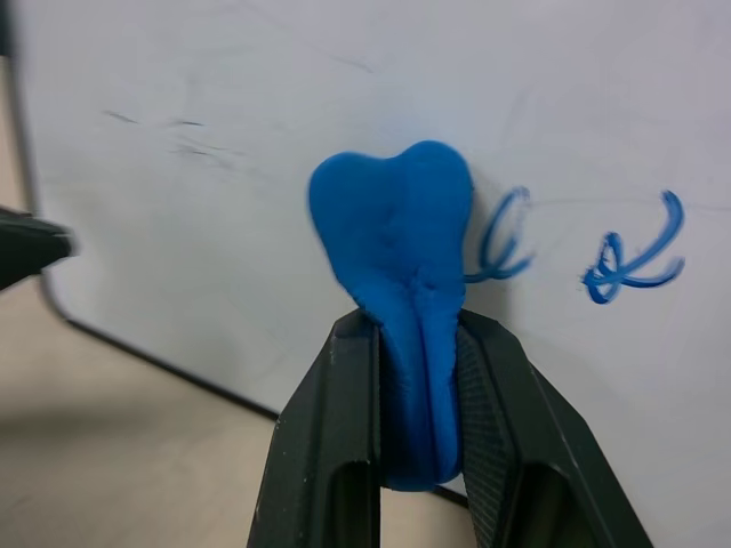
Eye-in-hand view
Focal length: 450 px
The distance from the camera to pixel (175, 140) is 12.2 cm.
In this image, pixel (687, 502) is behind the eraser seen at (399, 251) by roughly 2.3 cm.
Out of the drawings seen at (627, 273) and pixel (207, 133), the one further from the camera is pixel (207, 133).
